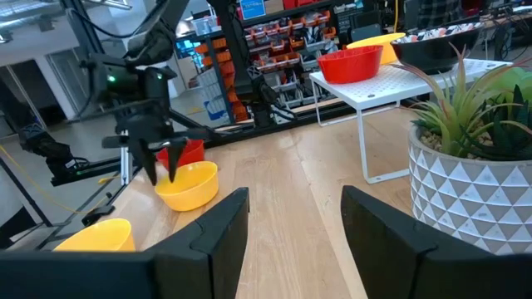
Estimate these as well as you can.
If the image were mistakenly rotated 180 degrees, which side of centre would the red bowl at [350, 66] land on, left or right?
Left
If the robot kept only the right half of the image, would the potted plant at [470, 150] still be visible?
Yes
